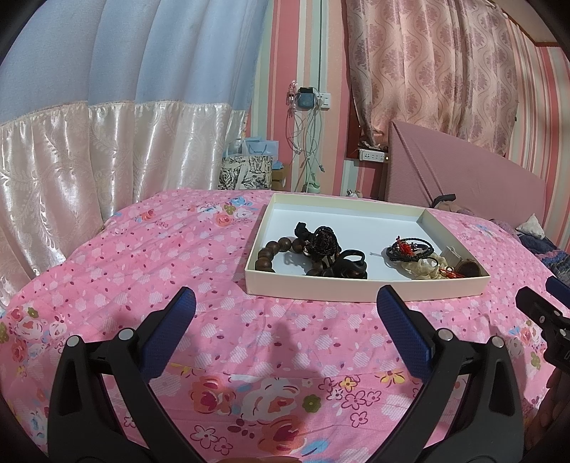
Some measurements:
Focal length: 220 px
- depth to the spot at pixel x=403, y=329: 7.5cm
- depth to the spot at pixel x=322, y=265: 23.6cm
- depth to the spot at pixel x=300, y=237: 26.5cm
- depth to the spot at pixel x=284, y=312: 20.5cm
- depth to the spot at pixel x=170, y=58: 35.4cm
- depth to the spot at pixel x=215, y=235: 31.3cm
